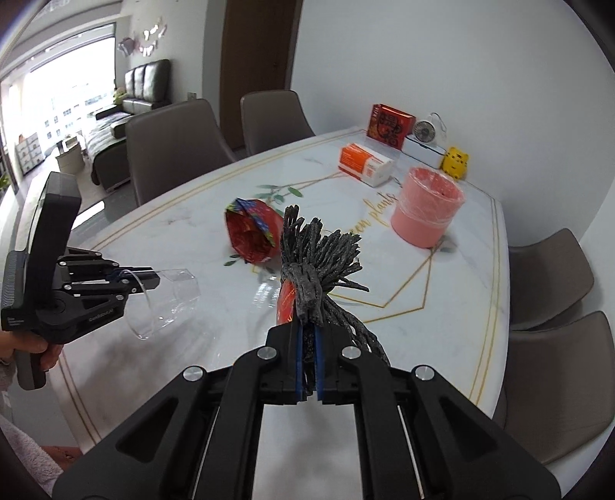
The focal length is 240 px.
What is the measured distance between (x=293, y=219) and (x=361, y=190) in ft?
1.56

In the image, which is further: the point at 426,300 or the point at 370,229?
the point at 370,229

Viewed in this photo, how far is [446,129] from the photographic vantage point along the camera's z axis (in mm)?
782

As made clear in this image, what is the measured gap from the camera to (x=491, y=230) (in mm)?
577

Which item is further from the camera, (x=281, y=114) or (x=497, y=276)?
(x=281, y=114)

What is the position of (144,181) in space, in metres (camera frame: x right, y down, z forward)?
(-0.607, -0.246, 0.702)

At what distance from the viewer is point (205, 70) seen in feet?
4.88

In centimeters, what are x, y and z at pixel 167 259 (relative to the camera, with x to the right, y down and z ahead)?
(-24.2, 2.1, 35.6)

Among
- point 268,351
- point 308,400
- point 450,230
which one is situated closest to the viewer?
point 268,351

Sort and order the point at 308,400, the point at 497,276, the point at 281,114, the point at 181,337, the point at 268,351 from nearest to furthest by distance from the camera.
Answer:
the point at 268,351 → the point at 308,400 → the point at 181,337 → the point at 497,276 → the point at 281,114

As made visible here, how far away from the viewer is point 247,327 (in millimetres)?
299

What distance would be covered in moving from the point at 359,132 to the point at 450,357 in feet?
3.28

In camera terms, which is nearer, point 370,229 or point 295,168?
point 370,229

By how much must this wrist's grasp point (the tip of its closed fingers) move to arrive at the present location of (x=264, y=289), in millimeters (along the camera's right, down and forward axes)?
(-65, 26, 217)

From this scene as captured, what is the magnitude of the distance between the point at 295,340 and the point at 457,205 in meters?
0.43

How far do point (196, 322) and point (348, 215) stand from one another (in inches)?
14.46

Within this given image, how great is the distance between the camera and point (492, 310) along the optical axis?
359 millimetres

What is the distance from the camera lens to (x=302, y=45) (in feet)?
3.05

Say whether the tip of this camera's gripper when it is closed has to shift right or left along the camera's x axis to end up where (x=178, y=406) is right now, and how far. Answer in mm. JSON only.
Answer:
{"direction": "left", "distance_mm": 40}

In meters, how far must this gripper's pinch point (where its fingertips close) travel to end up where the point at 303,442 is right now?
0.20

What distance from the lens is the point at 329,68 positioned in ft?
3.08

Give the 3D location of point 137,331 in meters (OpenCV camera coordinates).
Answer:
(-0.183, 0.090, 0.194)

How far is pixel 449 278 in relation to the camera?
40.9cm

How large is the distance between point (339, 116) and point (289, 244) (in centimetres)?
115.5

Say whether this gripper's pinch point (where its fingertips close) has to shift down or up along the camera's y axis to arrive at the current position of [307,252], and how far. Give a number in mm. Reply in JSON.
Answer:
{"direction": "up", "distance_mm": 34}

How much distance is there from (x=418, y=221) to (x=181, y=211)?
19.18 inches

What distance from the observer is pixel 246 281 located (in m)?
0.35
